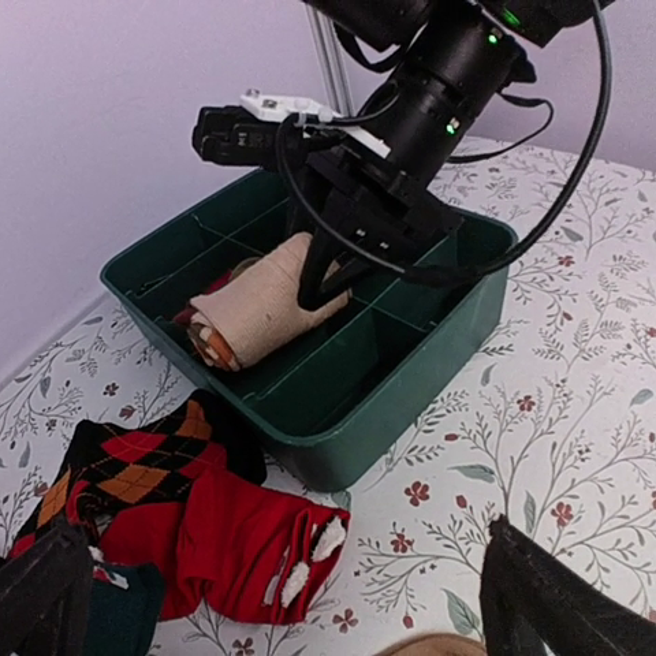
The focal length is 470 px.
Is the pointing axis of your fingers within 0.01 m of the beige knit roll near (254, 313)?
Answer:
No.
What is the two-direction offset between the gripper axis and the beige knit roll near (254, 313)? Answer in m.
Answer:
left by 0.017, then down by 0.024
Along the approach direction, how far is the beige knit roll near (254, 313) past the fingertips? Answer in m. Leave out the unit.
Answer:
0.182
